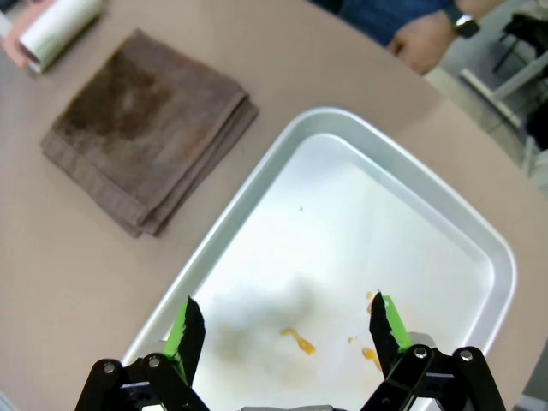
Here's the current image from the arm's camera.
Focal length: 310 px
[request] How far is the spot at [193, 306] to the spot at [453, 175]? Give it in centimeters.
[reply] Approximately 29.3 cm.
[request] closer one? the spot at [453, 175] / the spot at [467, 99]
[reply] The spot at [453, 175].
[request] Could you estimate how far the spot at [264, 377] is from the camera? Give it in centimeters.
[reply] Approximately 24.4 cm.
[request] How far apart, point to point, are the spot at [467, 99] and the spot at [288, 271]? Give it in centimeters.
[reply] Approximately 169.5 cm.
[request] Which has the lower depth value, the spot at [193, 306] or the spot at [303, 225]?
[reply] The spot at [193, 306].
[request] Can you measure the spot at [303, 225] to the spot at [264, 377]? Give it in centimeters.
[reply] Approximately 13.7 cm.
